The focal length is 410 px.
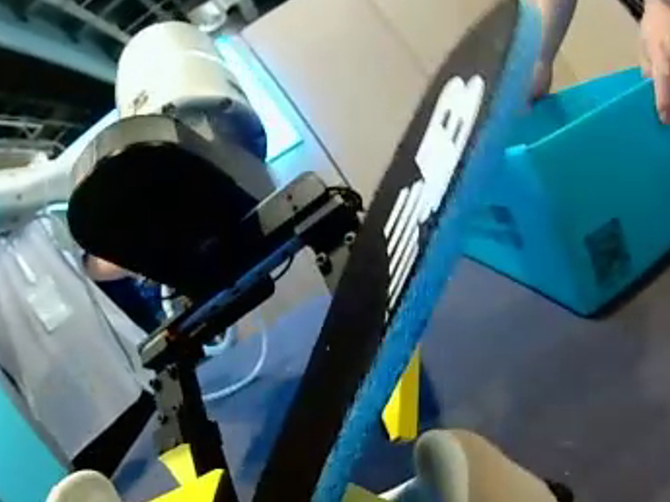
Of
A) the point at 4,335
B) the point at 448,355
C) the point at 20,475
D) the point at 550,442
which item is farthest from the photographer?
the point at 20,475

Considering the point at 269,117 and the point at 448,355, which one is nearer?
the point at 448,355

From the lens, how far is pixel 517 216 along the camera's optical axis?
337mm

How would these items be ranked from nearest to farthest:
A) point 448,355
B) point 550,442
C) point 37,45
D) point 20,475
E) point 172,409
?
point 172,409
point 550,442
point 448,355
point 20,475
point 37,45

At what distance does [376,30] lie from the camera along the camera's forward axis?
5.964 feet

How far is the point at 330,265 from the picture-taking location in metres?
0.182

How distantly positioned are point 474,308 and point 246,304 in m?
0.290

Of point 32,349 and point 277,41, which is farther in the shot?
point 277,41

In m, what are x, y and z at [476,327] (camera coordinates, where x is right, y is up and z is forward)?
(0.139, -0.070, 0.378)

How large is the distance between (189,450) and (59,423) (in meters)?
0.823

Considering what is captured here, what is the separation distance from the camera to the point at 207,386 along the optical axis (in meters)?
0.707

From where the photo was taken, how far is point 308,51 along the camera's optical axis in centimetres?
185.4

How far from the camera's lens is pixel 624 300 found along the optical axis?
27.2 cm

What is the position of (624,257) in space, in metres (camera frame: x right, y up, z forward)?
(0.238, 0.007, 0.276)

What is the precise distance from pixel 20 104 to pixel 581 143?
21.779 ft

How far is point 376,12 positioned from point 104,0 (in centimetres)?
430.5

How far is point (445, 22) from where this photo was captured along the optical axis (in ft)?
5.881

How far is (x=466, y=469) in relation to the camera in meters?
0.086

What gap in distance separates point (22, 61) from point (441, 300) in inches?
221.93

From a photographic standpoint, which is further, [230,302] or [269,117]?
[269,117]

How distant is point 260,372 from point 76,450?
52.5 centimetres

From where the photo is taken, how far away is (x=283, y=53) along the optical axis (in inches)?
73.23

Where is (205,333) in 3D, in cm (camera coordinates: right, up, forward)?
(-6.8, -4.3, 20.6)
